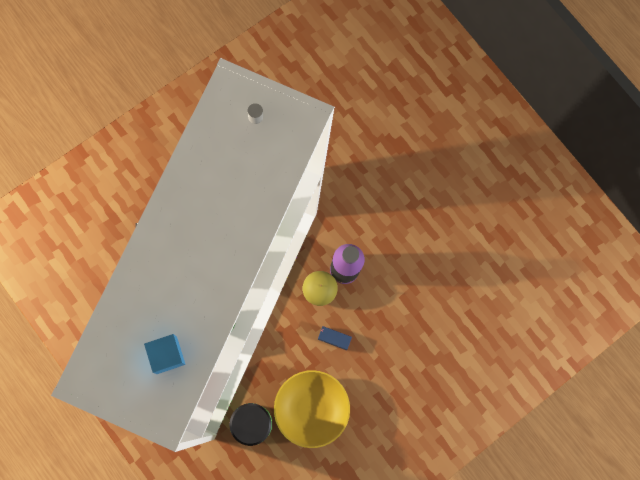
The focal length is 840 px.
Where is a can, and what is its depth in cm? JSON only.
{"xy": [250, 424], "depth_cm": 147.6}
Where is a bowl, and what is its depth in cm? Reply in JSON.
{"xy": [312, 409], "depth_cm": 159.0}
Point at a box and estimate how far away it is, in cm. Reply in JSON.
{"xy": [334, 338], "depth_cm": 160.1}
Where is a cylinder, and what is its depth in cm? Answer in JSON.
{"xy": [255, 113], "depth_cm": 107.0}
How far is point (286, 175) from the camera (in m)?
1.078
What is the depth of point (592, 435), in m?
2.388
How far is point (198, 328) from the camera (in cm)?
103.3
